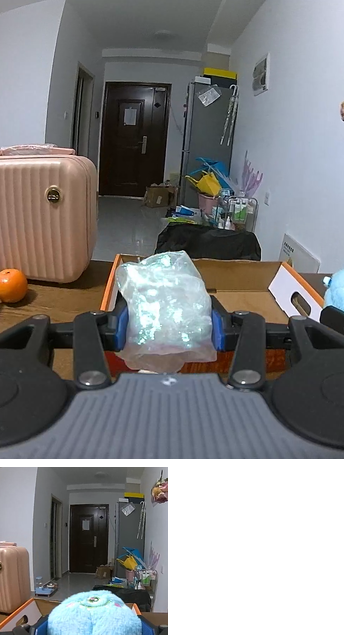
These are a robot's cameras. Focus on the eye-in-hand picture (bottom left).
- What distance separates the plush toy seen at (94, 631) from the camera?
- Approx. 10.2 cm.
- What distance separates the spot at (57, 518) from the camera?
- Approx. 417.5 cm.
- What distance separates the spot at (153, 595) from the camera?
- Approx. 189.5 cm.
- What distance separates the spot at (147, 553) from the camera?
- Approx. 249.6 cm.
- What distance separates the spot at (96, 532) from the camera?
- Approx. 483.2 cm.
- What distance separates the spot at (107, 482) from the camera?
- Approx. 422.3 cm.
